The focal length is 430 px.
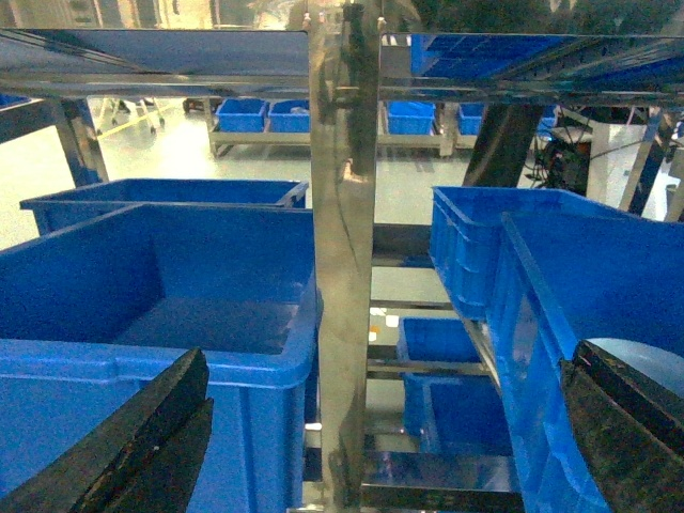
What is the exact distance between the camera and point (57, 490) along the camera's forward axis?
0.065m

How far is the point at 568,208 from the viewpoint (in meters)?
1.028

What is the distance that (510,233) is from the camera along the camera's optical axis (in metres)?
0.558

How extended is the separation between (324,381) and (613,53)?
0.340 m

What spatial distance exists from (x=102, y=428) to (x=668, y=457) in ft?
0.314

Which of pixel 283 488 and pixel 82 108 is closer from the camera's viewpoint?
pixel 283 488

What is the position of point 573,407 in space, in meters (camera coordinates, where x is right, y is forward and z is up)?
(0.050, 0.099, -0.033)

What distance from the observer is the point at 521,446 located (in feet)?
1.364

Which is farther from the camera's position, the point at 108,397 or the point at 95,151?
the point at 95,151

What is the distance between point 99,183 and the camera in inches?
39.51

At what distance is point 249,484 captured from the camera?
31.1 centimetres

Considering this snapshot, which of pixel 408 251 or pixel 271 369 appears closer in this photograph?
pixel 271 369

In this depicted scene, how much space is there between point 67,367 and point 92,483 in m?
0.239

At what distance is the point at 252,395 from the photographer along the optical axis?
28.1cm

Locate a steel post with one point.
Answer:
(343,267)

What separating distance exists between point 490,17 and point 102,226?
0.583 meters

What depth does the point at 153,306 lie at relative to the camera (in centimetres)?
74.4

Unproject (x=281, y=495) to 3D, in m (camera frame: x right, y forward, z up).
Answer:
(-0.053, 0.322, -0.172)
